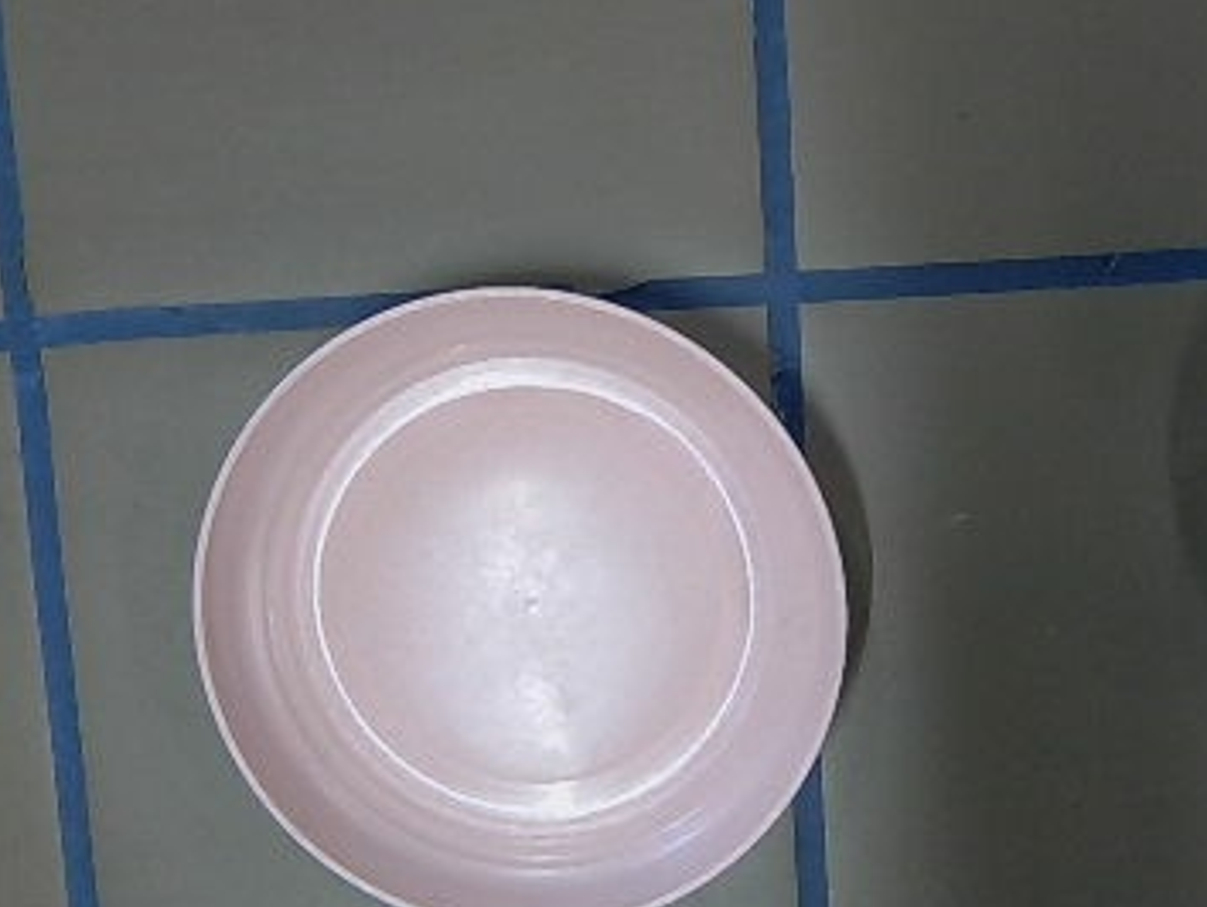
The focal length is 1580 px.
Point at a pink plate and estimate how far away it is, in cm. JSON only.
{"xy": [523, 571], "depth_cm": 50.5}
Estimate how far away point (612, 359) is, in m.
0.486
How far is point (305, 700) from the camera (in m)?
0.510
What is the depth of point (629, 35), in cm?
48.6
